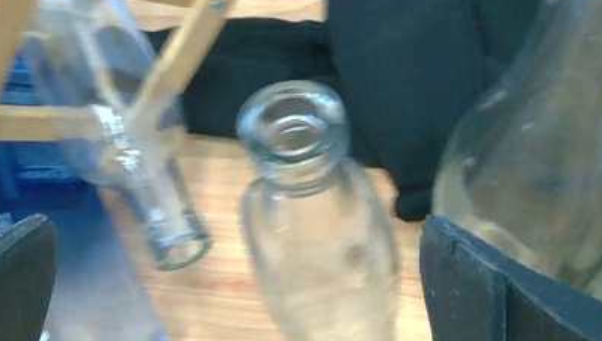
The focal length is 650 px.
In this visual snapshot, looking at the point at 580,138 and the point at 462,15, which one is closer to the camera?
the point at 580,138

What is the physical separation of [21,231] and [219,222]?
13.05 inches

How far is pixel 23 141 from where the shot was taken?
0.355 meters

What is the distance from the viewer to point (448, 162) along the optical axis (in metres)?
0.303

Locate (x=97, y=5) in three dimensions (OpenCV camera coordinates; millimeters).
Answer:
(-114, -92, 352)

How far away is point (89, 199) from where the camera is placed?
38.6 centimetres

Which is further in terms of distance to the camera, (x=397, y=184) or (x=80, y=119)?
(x=397, y=184)

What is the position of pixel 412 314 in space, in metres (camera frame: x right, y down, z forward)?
(0.069, 0.089, 0.412)

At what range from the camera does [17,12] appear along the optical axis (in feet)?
0.930

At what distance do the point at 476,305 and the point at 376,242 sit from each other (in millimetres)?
125

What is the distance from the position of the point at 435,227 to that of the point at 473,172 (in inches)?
5.83

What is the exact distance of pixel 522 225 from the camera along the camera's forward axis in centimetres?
27.4

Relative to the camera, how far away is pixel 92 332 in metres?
0.328

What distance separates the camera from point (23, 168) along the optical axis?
0.376 metres

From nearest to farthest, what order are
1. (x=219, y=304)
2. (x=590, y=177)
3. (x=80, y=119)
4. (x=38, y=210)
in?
(x=590, y=177) → (x=80, y=119) → (x=38, y=210) → (x=219, y=304)

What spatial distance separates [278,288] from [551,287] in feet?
0.491

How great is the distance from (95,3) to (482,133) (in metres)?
0.220

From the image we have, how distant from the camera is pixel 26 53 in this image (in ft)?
1.144

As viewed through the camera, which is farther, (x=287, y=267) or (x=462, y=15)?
(x=462, y=15)

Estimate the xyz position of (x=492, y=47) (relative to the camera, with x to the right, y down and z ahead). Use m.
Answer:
(0.128, -0.083, 0.441)

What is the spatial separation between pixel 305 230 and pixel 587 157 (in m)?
0.106

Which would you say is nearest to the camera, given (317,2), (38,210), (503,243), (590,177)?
(590,177)

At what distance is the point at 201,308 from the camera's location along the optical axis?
1.409 feet
